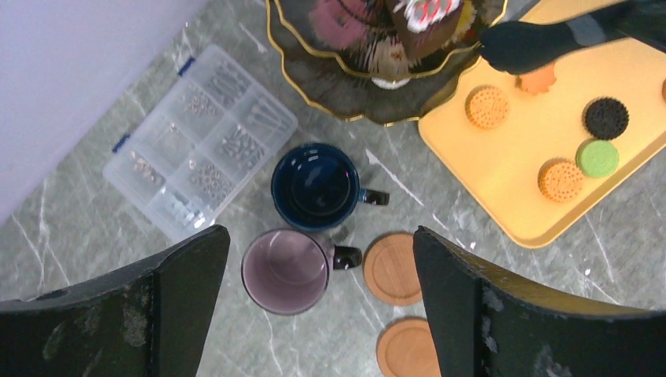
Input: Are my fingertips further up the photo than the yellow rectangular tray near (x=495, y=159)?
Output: no
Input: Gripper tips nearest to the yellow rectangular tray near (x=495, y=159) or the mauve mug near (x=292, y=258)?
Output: mauve mug
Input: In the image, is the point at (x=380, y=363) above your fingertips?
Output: no
